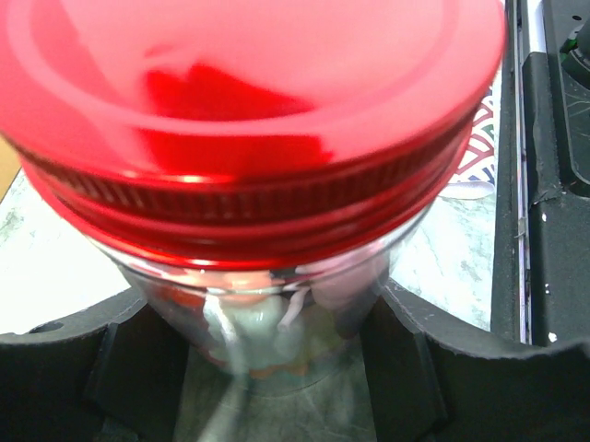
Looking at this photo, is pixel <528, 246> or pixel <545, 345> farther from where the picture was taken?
pixel <528, 246>
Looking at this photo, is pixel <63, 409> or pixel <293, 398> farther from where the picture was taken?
pixel <293, 398>
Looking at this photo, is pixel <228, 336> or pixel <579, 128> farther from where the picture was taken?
pixel <579, 128>
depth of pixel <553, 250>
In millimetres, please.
159 mm
